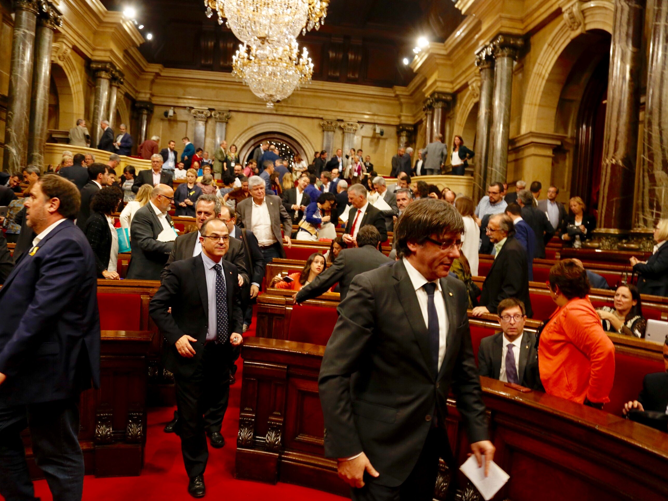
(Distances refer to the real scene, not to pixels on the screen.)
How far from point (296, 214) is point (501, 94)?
5.08 metres

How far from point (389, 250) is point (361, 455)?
616 centimetres

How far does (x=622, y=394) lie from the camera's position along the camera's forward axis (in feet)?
10.0

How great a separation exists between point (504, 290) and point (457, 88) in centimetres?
1367

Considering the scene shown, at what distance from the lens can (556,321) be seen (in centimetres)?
259

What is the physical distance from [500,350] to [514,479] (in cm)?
82

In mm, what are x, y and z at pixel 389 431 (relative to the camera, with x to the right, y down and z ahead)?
(163, 531, 1602)

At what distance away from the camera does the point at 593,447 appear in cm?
208

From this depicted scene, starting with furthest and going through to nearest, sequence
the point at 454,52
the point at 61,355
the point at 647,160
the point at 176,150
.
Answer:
the point at 176,150 → the point at 454,52 → the point at 647,160 → the point at 61,355

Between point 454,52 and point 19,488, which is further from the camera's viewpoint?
point 454,52

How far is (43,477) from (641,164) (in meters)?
7.47

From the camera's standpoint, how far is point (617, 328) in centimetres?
404

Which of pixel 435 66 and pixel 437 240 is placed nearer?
pixel 437 240

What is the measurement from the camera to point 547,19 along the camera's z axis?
10584 millimetres

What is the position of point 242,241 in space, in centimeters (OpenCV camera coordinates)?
(-68, -7, 399)

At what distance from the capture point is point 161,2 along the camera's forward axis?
19190mm

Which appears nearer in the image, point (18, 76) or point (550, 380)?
point (550, 380)

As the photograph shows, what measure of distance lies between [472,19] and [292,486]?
13258 mm

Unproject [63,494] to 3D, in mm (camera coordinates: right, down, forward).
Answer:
(-1072, 965, 2133)

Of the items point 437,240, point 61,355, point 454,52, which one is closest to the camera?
point 437,240

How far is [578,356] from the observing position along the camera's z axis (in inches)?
99.3

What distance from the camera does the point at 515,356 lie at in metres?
3.11

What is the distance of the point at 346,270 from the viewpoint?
3.34 meters
